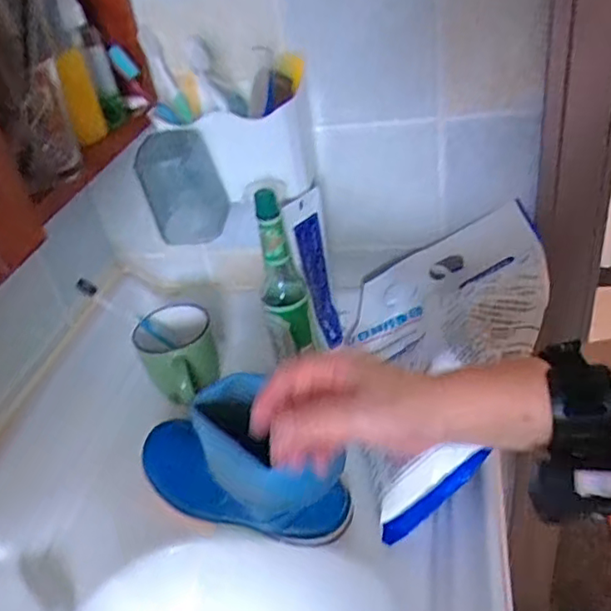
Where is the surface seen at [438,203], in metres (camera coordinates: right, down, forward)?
(0.149, -0.115, 0.671)

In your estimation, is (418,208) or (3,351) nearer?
(3,351)

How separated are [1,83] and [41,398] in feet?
1.166

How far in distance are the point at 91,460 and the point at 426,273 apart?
434 millimetres

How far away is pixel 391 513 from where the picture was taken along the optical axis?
0.509 metres

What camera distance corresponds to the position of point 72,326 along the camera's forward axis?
695mm

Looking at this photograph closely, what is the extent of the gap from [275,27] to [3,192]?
31.6 centimetres

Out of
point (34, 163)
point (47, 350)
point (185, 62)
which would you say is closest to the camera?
point (34, 163)

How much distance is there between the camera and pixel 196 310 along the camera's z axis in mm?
684

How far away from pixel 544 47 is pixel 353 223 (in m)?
0.270

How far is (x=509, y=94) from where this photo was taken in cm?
63.2

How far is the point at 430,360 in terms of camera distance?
556 millimetres

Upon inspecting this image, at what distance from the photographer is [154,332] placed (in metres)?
0.676

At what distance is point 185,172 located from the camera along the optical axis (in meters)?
0.569

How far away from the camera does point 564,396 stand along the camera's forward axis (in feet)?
1.148

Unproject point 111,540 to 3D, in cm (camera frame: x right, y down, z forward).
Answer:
(-20.0, 24.3, 61.7)

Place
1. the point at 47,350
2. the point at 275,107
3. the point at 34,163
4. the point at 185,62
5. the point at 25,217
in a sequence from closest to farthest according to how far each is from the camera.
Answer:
the point at 25,217, the point at 34,163, the point at 275,107, the point at 185,62, the point at 47,350

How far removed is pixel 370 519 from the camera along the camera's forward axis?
534 millimetres

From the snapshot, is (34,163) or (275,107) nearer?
(34,163)

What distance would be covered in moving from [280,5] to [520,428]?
1.434 ft

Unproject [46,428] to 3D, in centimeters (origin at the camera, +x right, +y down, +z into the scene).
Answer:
(-28.4, 13.4, 65.3)

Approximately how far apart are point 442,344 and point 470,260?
0.147 metres

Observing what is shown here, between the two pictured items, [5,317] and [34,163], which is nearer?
[34,163]
